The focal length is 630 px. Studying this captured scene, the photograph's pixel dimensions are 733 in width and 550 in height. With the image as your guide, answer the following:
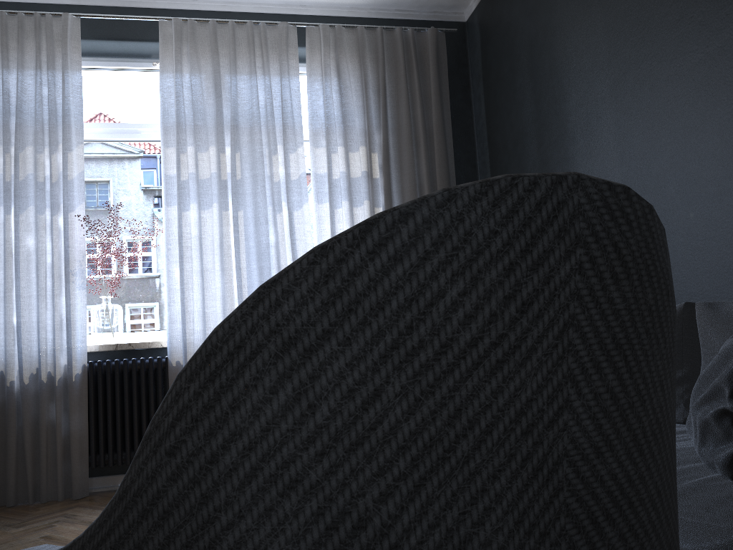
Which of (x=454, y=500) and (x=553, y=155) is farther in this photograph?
(x=553, y=155)

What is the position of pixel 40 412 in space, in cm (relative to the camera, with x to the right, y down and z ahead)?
(-177, 69, 344)

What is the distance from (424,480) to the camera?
36 centimetres

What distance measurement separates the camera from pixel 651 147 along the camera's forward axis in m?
2.57

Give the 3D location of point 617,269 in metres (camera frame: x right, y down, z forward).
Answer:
(0.16, -0.01, 0.40)

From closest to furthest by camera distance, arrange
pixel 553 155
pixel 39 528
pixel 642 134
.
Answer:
pixel 642 134 → pixel 39 528 → pixel 553 155

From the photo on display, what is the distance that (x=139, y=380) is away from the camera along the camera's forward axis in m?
3.74

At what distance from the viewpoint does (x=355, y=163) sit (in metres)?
3.96

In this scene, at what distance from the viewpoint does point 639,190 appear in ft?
8.72

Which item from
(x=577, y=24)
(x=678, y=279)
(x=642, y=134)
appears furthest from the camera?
(x=577, y=24)

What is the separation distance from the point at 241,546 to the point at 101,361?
3.54 m

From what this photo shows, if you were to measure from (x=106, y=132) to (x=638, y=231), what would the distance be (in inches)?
166

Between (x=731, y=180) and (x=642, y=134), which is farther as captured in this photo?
(x=642, y=134)

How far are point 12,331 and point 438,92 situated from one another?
2906mm

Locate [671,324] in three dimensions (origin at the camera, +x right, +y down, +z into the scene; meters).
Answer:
(0.23, 0.03, 0.48)

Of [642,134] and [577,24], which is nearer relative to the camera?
[642,134]

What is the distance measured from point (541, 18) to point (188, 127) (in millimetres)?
2109

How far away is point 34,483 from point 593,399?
12.2 ft

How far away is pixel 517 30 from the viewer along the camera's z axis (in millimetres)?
3688

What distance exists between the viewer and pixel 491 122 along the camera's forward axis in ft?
13.5

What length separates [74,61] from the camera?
3720 millimetres

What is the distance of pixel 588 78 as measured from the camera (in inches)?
118

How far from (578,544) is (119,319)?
12.3 feet
